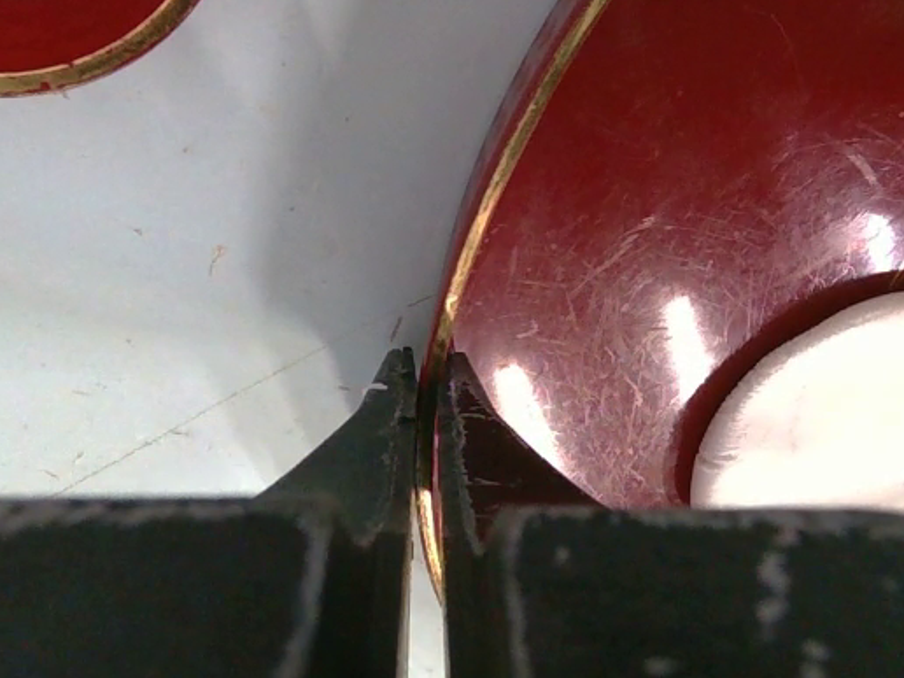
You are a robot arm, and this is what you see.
Q: is the dumpling wrapper right of the gripper? True or false?
A: true
Q: which way should the gripper go, right or left, to give the round plate near 780,114 more room?
A: left
Q: Quick one: in the image, is the dumpling wrapper down or up from the round plate near 780,114?
A: down
Q: Would a 3 centimeters advance along the gripper axis move the fingertips beyond the level of the dumpling wrapper? True or false?
A: true
